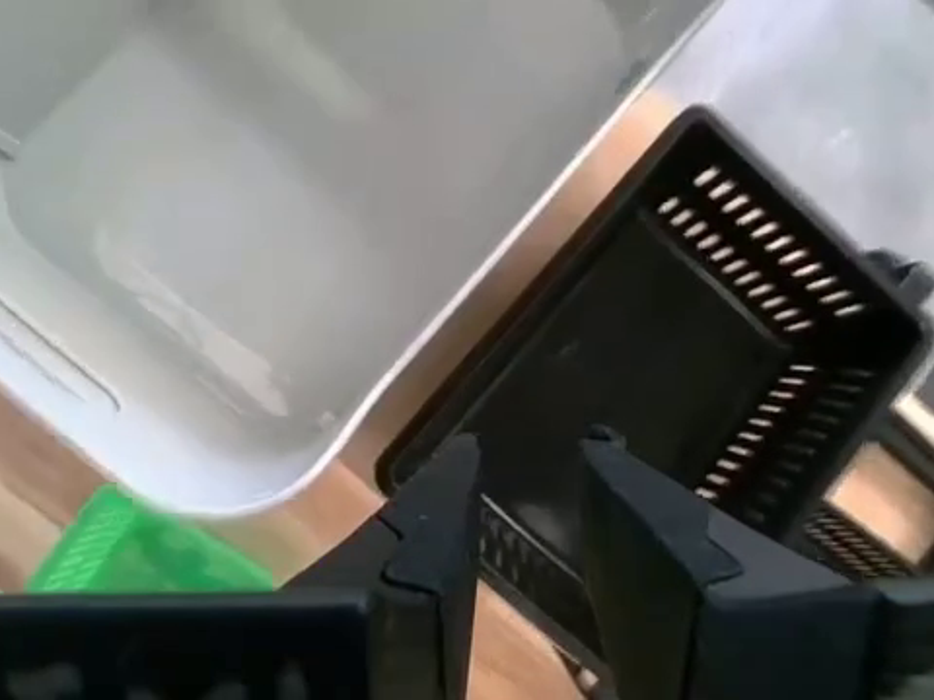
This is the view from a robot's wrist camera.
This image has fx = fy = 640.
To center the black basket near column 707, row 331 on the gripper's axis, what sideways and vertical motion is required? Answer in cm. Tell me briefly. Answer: Move 8.1 cm to the right and 2.3 cm down.
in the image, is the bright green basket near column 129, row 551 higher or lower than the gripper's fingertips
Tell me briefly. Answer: In the image, the bright green basket near column 129, row 551 appears lower than the gripper's fingertips.
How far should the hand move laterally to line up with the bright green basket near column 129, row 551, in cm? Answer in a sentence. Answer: To line the gripper up with the bright green basket near column 129, row 551, it needs to move 20.5 cm to the left.
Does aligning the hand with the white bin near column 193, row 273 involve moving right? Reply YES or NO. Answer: NO
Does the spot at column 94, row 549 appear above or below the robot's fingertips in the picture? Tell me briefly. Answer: The spot at column 94, row 549 appears below the robot's fingertips in the picture.
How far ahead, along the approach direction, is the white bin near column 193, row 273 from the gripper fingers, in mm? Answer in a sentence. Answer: The approach depth from the fingertips to the white bin near column 193, row 273 is about 94 mm.
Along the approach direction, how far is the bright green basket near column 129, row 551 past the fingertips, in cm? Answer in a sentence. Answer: Along the tool axis, the bright green basket near column 129, row 551 sits beyond the tool tip by 20.0 cm.
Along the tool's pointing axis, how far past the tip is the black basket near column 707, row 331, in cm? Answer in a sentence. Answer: In the pointing direction, the distance still to close between the jaws and the black basket near column 707, row 331 is 13.7 cm.
